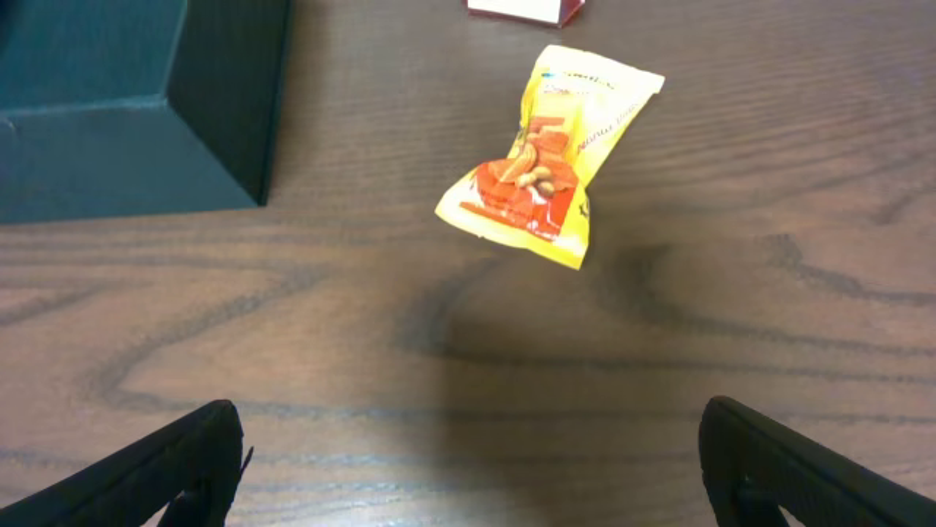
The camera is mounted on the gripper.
How far ahead of the fingertips, along the approach axis, is the yellow snack packet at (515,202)?
11.7 centimetres.
wrist camera: gripper needs up or down to point at the yellow snack packet?
Up.
How far do I need to slide sideways to line up with the yellow snack packet?
2.1 centimetres right.
